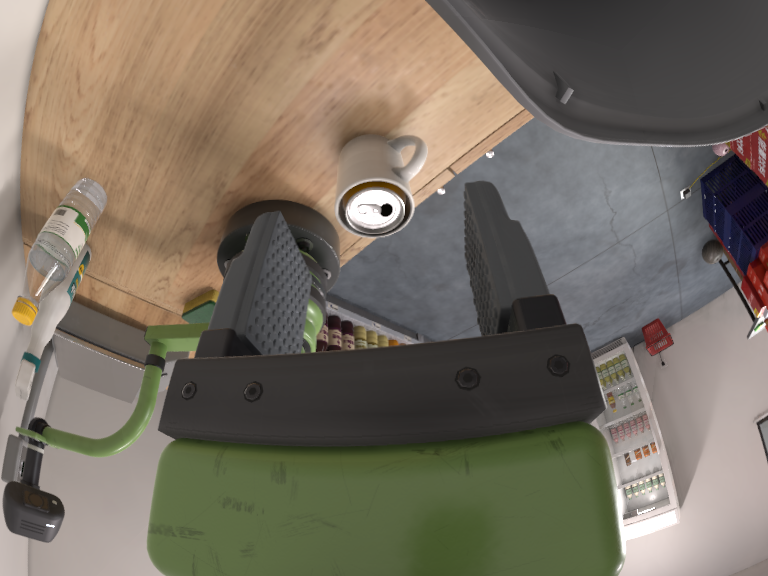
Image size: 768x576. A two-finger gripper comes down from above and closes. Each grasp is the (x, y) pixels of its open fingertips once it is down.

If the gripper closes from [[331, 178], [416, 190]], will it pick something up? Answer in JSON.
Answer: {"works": true}

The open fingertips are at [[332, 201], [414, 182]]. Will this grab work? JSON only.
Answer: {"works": true}

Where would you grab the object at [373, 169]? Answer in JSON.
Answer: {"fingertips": [[329, 193], [414, 183]]}

